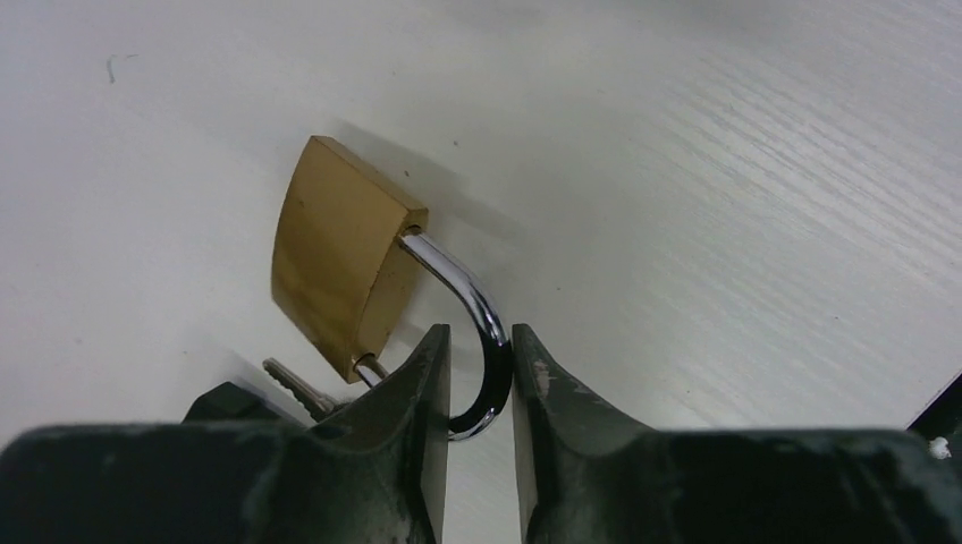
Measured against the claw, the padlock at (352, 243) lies left.
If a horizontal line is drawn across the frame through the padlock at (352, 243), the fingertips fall below it.
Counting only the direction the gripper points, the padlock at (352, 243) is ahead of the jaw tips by 22 mm.
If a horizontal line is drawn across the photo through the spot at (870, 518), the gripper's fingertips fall above it.
